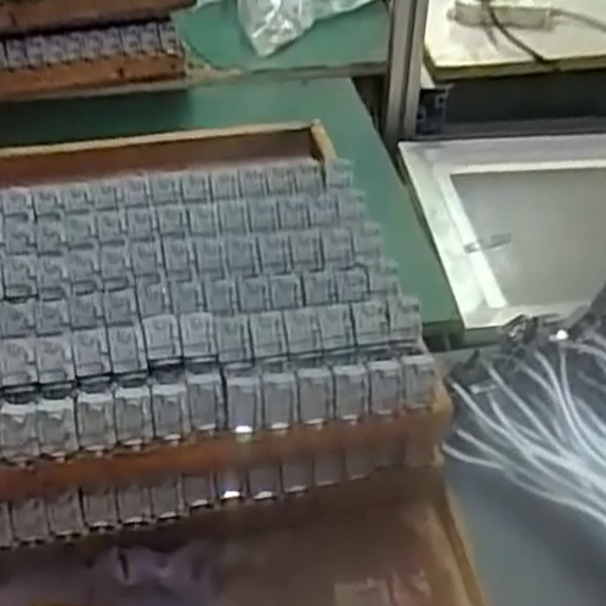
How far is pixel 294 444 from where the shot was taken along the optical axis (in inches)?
21.70

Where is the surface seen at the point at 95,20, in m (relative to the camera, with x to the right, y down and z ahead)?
(-0.255, -0.337, 1.072)

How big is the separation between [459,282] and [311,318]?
1.015ft

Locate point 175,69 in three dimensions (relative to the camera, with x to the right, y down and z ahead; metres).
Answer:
(-0.167, -0.297, 1.135)

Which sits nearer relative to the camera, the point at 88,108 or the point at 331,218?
the point at 331,218

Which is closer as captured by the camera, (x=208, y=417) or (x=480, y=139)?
(x=208, y=417)

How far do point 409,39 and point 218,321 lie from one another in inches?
28.57

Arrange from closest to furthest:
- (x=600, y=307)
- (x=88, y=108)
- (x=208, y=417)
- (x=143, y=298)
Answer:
(x=208, y=417), (x=143, y=298), (x=600, y=307), (x=88, y=108)

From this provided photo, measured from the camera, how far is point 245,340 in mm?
560

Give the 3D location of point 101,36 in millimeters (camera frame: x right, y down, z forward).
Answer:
(-250, -321, 1078)

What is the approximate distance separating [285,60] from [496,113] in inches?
12.32

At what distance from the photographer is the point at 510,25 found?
125.8cm

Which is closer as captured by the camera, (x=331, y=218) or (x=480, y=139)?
(x=331, y=218)

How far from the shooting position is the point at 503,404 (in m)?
0.675

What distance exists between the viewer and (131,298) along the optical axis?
1.922ft

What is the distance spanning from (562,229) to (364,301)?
2.178ft

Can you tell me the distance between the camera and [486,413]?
67.0cm

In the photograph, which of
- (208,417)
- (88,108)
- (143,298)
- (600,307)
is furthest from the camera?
(88,108)

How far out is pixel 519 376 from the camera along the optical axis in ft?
2.219

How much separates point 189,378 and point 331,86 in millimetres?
717

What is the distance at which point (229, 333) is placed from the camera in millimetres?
560

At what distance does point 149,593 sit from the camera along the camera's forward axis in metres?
0.553

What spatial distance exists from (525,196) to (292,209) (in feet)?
1.834
